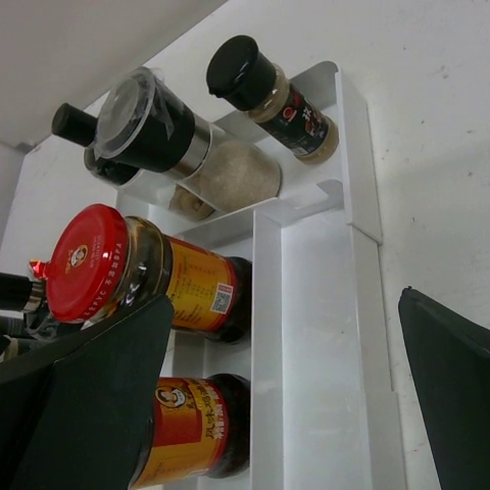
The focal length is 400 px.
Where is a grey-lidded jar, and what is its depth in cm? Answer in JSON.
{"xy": [147, 130], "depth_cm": 24.4}
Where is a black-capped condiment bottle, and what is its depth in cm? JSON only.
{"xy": [72, 125], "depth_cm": 28.1}
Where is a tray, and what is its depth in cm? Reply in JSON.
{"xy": [314, 361], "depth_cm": 26.7}
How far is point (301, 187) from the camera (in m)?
0.321
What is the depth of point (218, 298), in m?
0.258
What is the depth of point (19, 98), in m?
0.682
